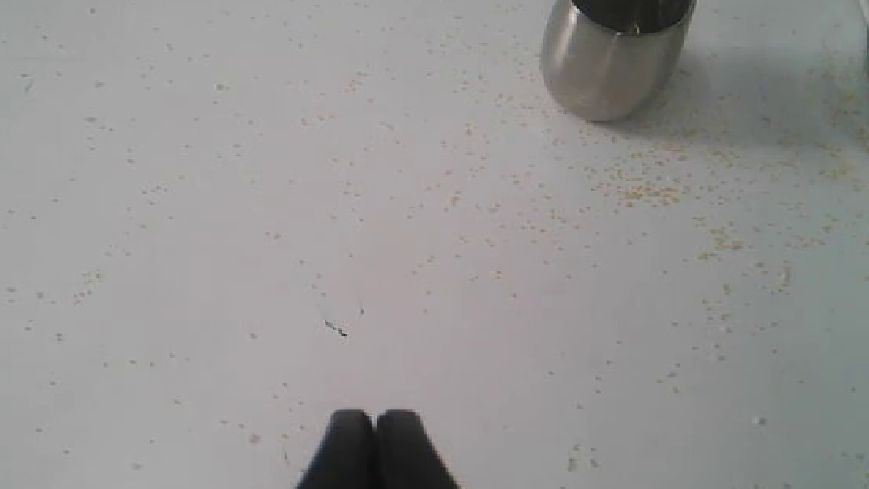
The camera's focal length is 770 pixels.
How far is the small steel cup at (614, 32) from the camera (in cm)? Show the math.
Real size ≈ 6.8 cm
Opposite edges: (552, 9), (676, 56)
Size in the image = √((676 − 552)² + (56 − 9)²) = 133 px
Depth = focal length × real size ÷ size in the image = 770 × 6.8 ÷ 133 = 39.4 cm
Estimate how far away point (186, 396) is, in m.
0.38
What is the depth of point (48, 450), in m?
0.37
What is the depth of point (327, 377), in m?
0.39
